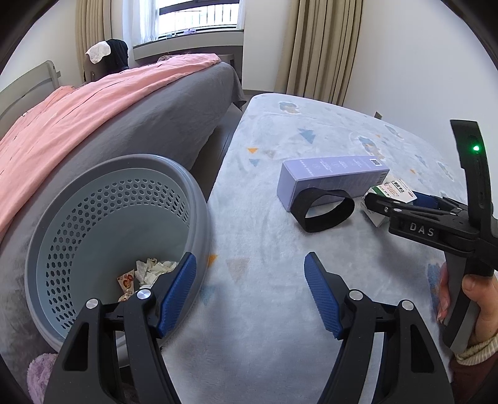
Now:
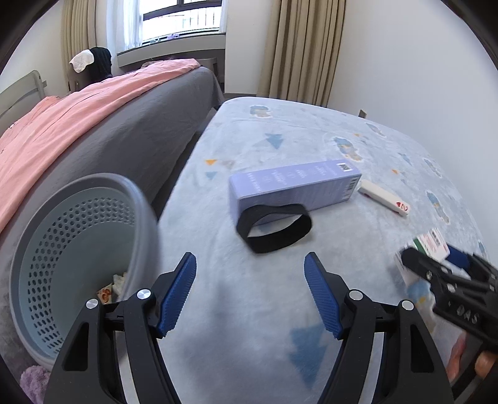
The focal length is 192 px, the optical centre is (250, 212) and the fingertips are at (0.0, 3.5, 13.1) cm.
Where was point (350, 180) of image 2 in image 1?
[380, 174]
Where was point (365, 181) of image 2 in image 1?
[389, 177]
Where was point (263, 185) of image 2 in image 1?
[315, 171]
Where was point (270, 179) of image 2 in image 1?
[319, 166]
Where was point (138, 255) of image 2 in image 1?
[196, 231]
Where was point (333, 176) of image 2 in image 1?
[368, 168]
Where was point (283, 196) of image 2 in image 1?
[330, 182]
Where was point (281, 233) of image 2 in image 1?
[327, 215]
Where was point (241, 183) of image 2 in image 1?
[296, 168]
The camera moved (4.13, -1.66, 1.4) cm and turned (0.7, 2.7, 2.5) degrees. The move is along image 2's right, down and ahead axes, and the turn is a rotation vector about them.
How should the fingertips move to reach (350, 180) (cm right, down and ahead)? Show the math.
In image 1: (380, 174)
Lens distortion: too large to triangulate
Estimated depth ≈ 19.3 cm
Right of the camera ≈ 11.3 cm
Down from the camera ≈ -3.6 cm
From the fingertips = (right, down, depth) - fingertips = (11.3, -3.6, 19.3) - (0.0, 3.5, 13.1) = (11.3, -7.1, 6.2) cm
Is that point where the fingertips would close? no
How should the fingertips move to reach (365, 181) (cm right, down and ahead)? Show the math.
In image 1: (389, 177)
Lens distortion: too large to triangulate
Estimated depth ≈ 22.7 cm
Right of the camera ≈ 15.9 cm
Down from the camera ≈ -4.2 cm
From the fingertips = (right, down, depth) - fingertips = (15.9, -4.2, 22.7) - (0.0, 3.5, 13.1) = (15.9, -7.7, 9.6) cm
Is that point where the fingertips would close? no
